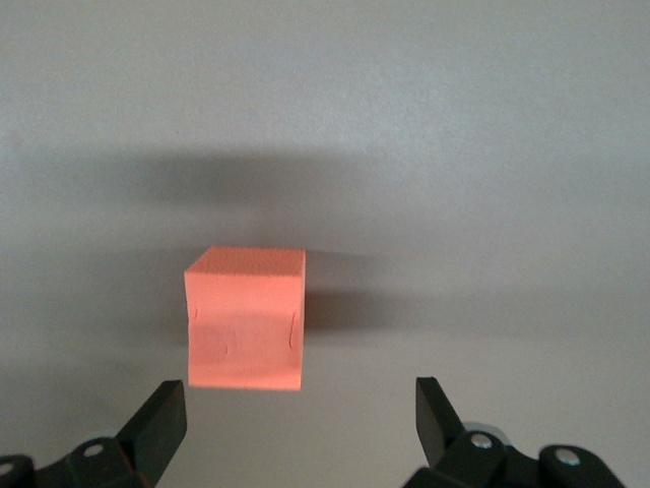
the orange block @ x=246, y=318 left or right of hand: Left
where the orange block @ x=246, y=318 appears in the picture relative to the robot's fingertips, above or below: Above
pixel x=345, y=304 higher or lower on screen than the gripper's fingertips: Higher
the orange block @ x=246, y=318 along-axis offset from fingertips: 1.4 inches
